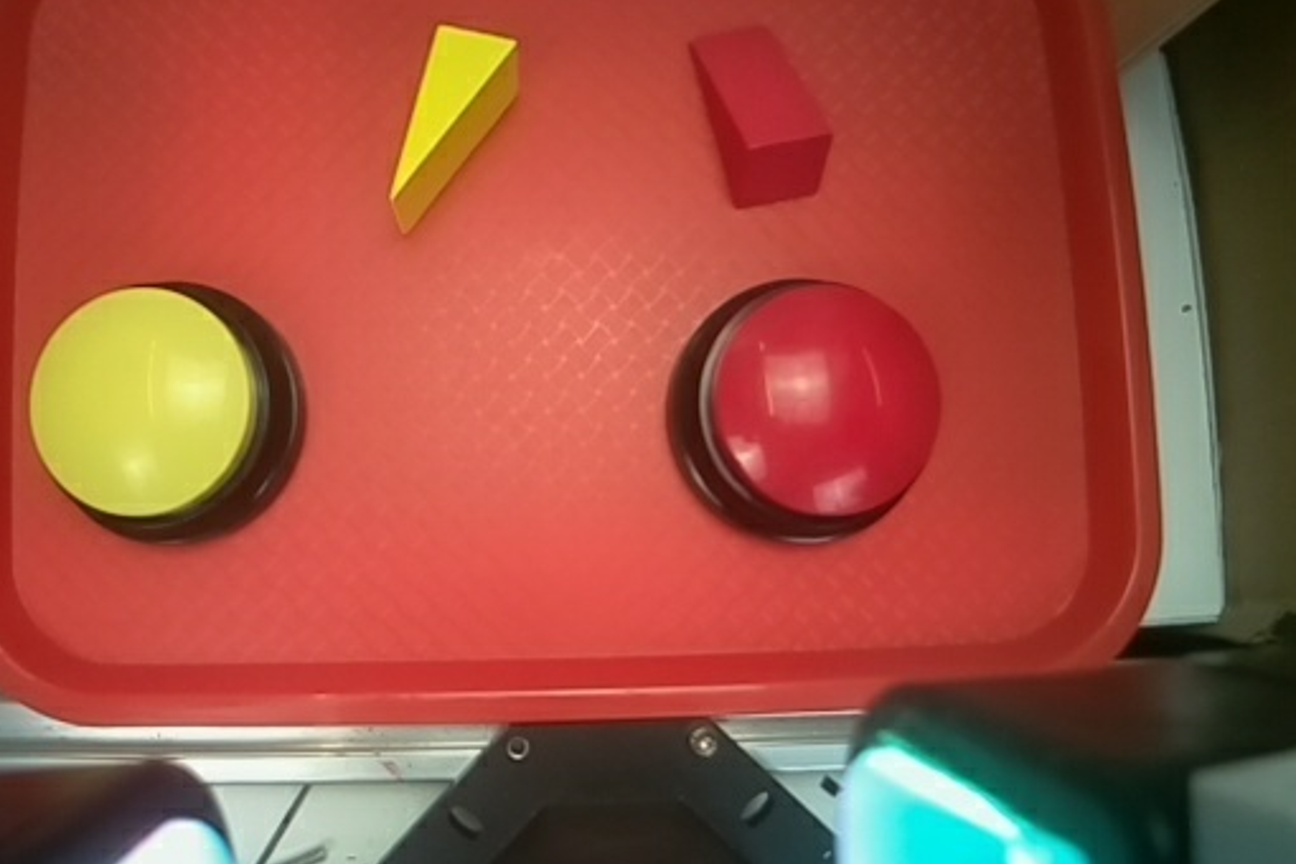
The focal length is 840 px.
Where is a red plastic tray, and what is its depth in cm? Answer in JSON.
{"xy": [540, 631], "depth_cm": 27.8}
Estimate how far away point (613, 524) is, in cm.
28.1
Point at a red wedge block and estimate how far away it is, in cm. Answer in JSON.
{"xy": [761, 118], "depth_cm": 26.8}
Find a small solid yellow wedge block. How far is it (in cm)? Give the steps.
Pixel: (451, 118)
Endpoints: (436, 199), (483, 33)
Size in the image = √((483 - 436)² + (199 - 33)²) = 173 px
True size ≈ 5.3 cm
Distance from the camera = focal length × true size / size in the image = 840 × 5.3 / 173 = 25.7 cm
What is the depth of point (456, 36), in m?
0.258
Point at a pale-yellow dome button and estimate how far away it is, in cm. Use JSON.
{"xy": [146, 402], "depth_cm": 24.7}
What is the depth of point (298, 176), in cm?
28.3
